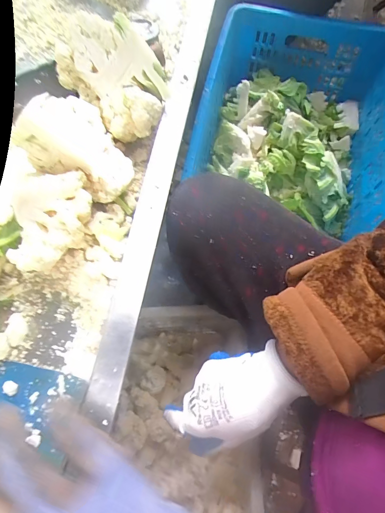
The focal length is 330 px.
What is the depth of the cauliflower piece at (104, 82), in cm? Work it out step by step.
Edge pixels: (68, 24), (160, 116)
Physical size: about 16.5 cm
Size in pixels = sqrt((160 - 68)^2 + (116 - 24)^2) = 130 px
Depth = focal length * physical size / size in pixels = 330 * 16.5 / 130 = 41.9 cm
